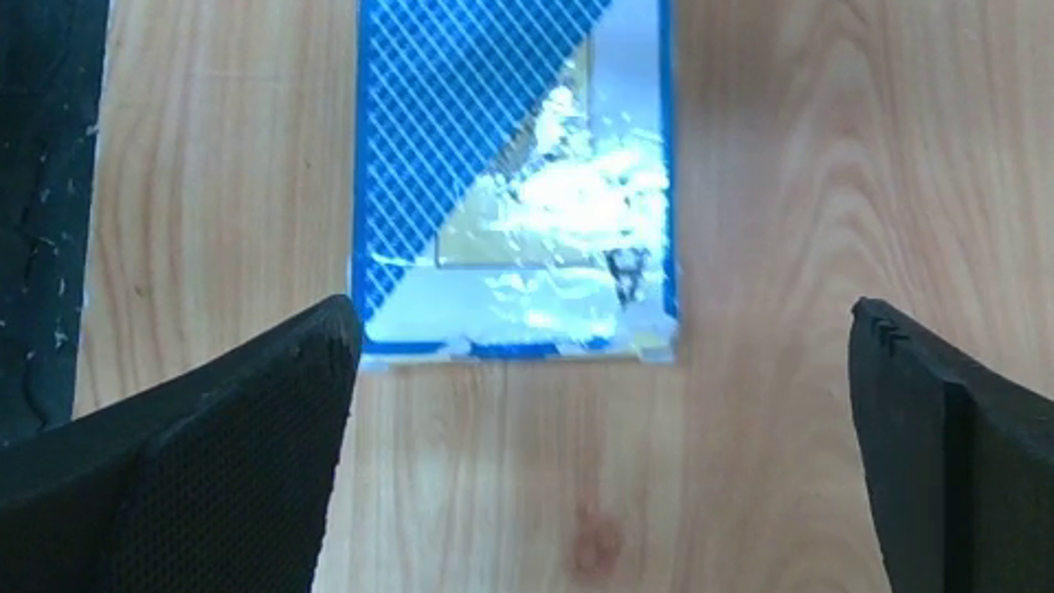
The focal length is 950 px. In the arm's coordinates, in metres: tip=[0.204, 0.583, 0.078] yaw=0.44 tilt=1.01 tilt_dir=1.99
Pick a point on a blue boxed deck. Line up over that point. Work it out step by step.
Blue boxed deck: at (512, 264)
Where the gripper would land: (608, 325)
Gap right in the image ~ -0.020 m
Gap up in the image ~ 0.013 m
Image right, in the arm's axes = (cos(yaw), sin(yaw)) = (cos(0.44), sin(0.44)) = (0.905, 0.426)
Image up, in the arm's axes = (-sin(yaw), cos(yaw)) = (-0.426, 0.905)
Move = gap right * image right + gap up * image up = -0.020 * (0.905, 0.426) + 0.013 * (-0.426, 0.905) = (-0.024, 0.003) m
Goal = tip + move = (0.204, 0.583) + (-0.024, 0.003) = (0.180, 0.586) m
Distance to move = sqrt((-0.024)**2 + 0.003**2) = 0.024 m
Lined up before moving (within 0.02 m)? 0.024 >= 0.02, so no
